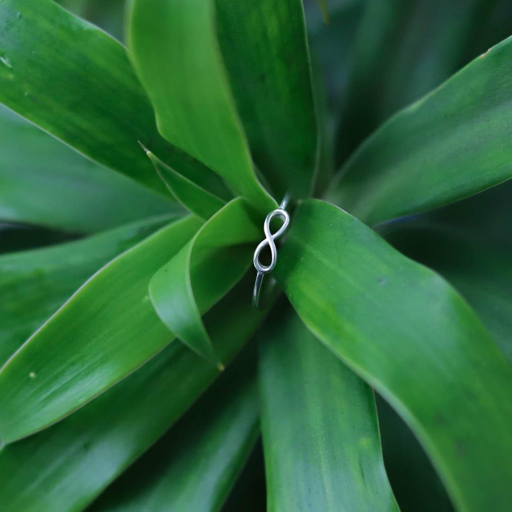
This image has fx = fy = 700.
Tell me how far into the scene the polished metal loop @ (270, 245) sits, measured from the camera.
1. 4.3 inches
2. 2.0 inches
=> 1
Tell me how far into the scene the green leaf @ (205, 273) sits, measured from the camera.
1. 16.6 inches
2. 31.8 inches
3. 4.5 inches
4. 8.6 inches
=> 3
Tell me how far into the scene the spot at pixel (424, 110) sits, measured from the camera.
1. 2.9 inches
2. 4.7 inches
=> 2
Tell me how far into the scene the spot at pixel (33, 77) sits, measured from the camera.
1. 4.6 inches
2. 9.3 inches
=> 1
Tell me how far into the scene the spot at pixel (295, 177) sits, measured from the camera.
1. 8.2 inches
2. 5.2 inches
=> 2
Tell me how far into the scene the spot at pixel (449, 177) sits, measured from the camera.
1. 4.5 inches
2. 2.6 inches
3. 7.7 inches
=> 1
